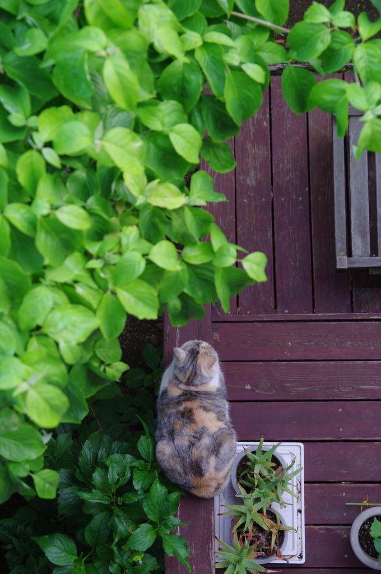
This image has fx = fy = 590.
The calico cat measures 0.2 m across.
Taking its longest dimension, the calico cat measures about 0.4 m.
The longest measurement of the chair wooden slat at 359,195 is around 0.4 m.
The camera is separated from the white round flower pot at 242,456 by 1.7 m.
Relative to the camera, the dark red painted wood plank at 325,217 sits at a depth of 1.9 m.
